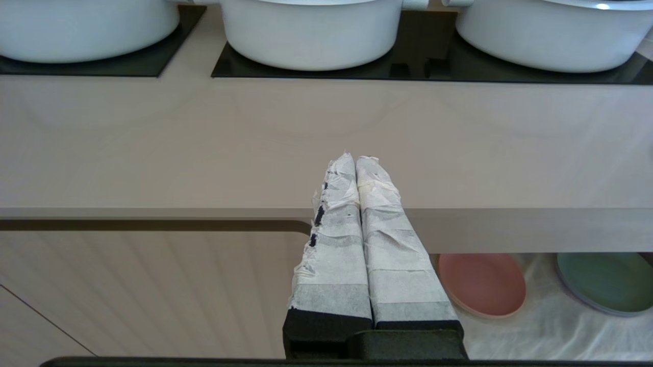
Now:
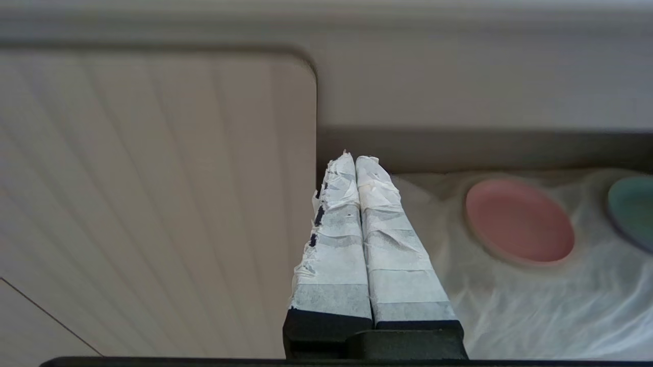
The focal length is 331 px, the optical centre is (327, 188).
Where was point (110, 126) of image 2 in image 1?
[177, 268]
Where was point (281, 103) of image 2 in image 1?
[290, 257]
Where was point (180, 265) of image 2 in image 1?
[213, 335]
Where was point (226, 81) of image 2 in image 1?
[255, 249]
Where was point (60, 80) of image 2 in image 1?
[150, 249]
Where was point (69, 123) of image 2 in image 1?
[150, 267]
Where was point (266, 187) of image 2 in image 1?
[279, 294]
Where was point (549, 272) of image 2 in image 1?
[504, 323]
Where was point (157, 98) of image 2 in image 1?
[210, 256]
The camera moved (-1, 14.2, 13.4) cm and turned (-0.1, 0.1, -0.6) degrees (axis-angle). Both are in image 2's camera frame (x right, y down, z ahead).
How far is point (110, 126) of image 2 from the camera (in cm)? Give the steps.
Same point in image 1: (177, 268)
Lens distortion: small
Without the rotation = (177, 268) rotated by (0.1, -0.1, 0.6) degrees = (176, 266)
Shift in y = 266 - 126 = 140 px
Pixels from centre = 266 - 188 = 78 px
Depth = (focal length * move down - pixels from centre * move ahead) / shift = (331 * 14.2 - 78 * 13.4) / 140 = (4700.2 - 1045.2) / 140 = 3655 / 140 = 26.1 cm
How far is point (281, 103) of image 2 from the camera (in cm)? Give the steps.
Same point in image 1: (290, 257)
Lens distortion: small
Without the rotation = (290, 257) rotated by (0.1, -0.1, 0.6) degrees = (289, 256)
Shift in y = 256 - 103 = 153 px
Pixels from centre = 256 - 188 = 68 px
Depth = (focal length * move down - pixels from centre * move ahead) / shift = (331 * 14.2 - 68 * 13.4) / 153 = (4700.2 - 911.2) / 153 = 3789 / 153 = 24.8 cm
